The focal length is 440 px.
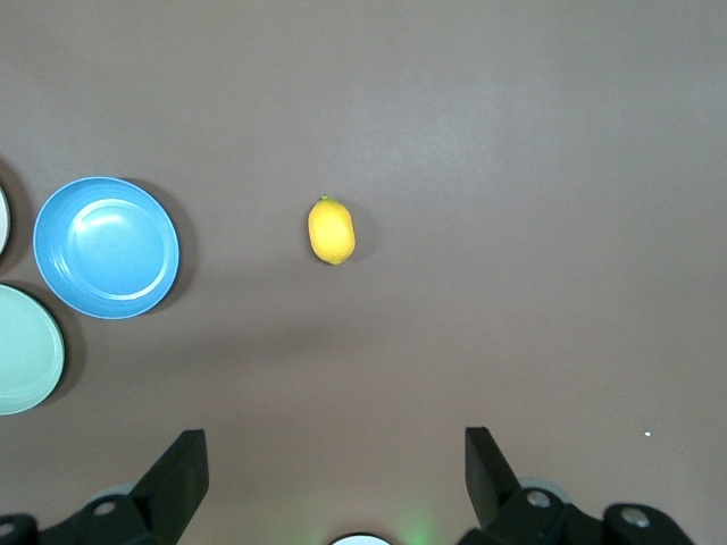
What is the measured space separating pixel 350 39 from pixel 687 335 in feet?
2.164

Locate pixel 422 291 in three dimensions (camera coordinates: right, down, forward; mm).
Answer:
(82, 25, 645)

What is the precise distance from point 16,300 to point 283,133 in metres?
0.449

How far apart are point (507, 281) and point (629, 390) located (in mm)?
267

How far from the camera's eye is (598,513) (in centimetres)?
71.4

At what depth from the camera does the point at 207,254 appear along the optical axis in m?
0.631

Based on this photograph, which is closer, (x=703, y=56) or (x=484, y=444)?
(x=484, y=444)

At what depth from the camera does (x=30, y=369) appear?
64.3cm

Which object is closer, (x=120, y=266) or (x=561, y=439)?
(x=120, y=266)

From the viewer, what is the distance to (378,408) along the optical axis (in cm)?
67.6

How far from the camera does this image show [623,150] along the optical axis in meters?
0.615

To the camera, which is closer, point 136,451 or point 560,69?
point 560,69

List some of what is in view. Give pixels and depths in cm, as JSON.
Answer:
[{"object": "lemon", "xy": [331, 231], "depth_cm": 56.7}, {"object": "blue plate", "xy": [106, 246], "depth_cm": 61.7}]

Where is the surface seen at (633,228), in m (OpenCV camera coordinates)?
(0.389, -0.066, 0.635)

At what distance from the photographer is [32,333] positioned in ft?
2.080

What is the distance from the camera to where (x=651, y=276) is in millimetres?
647

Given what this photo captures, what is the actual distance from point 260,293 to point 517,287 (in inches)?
14.83

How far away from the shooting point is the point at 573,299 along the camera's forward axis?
0.651m
